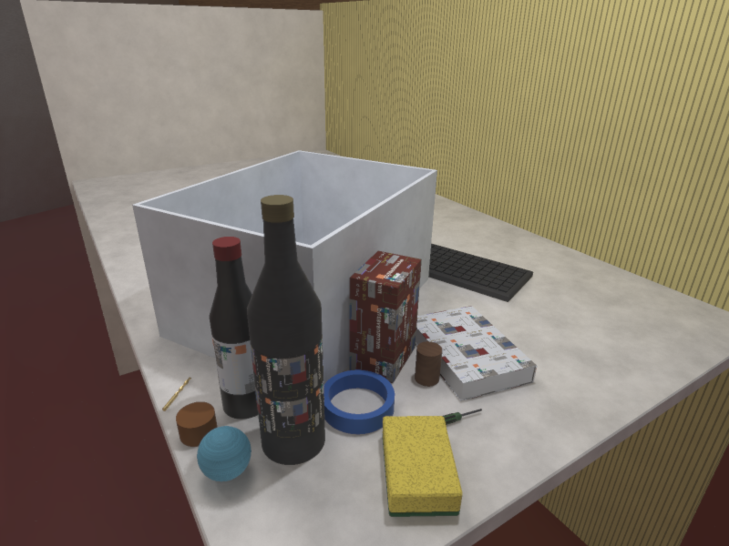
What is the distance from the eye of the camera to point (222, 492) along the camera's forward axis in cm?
51.6

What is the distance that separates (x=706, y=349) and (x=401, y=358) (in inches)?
19.29

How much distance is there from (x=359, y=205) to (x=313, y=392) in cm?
52.0

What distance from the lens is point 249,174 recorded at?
86.6 centimetres

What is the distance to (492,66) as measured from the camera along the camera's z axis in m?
1.18

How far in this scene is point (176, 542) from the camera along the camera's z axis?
127.5cm

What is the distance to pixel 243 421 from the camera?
0.61m

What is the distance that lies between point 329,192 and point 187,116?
3.039 ft

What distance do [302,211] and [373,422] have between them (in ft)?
1.87

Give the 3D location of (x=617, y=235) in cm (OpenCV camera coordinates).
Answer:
(52.7, -7.9, 101.3)

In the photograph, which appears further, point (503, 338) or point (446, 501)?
point (503, 338)

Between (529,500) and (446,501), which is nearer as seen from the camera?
(446,501)

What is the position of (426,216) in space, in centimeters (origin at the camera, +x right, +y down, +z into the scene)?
(11.0, -10.2, 86.9)

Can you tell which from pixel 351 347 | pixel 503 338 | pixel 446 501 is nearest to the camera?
pixel 446 501

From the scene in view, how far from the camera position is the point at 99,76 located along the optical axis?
1.47m

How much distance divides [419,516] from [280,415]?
0.18 metres

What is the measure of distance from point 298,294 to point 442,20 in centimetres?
110.0

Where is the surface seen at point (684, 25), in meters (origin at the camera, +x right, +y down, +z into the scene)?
(0.543, -0.420, 0.824)

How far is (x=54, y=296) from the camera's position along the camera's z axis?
7.950 feet

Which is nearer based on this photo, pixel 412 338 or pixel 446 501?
pixel 446 501

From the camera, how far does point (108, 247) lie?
108.0cm

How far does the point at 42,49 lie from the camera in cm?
137.6

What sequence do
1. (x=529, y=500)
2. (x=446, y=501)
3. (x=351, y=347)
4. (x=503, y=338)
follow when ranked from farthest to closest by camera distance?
(x=503, y=338) > (x=351, y=347) > (x=529, y=500) > (x=446, y=501)
